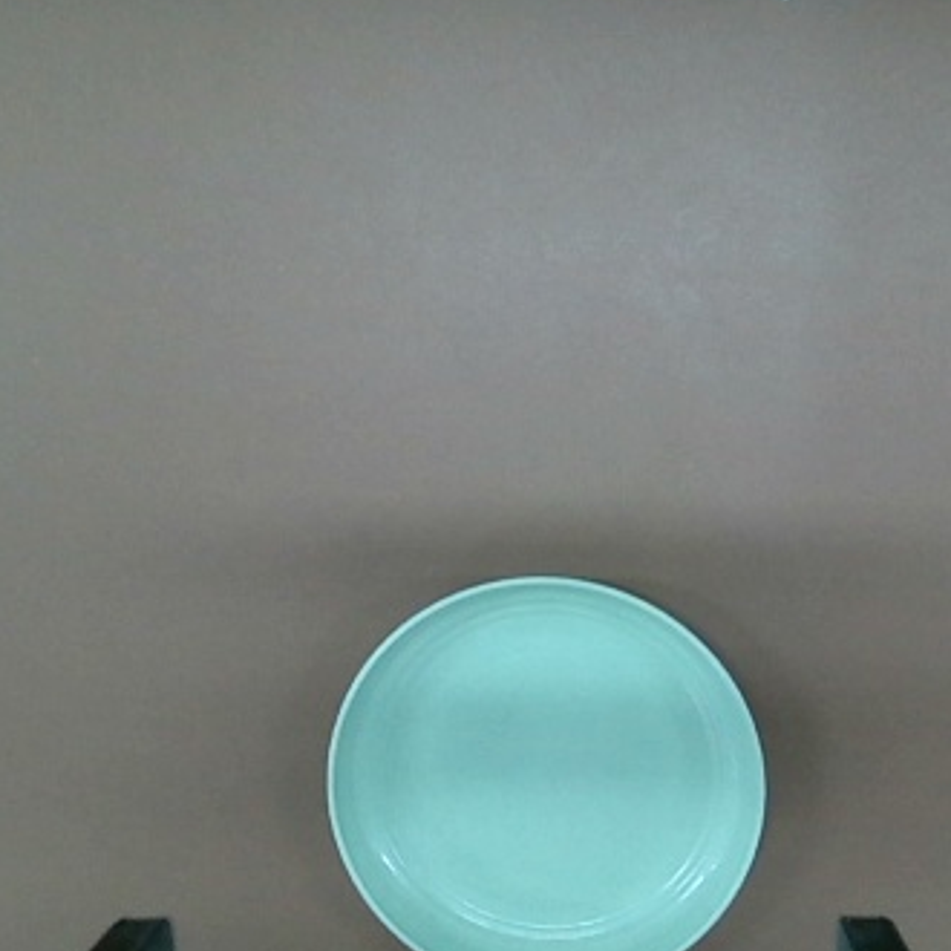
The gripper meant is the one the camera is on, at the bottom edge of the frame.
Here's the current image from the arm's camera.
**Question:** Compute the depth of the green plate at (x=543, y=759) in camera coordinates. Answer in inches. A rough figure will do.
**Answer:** ~21 inches.

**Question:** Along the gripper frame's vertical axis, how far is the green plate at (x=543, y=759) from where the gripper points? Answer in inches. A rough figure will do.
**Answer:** Down: 3 inches.

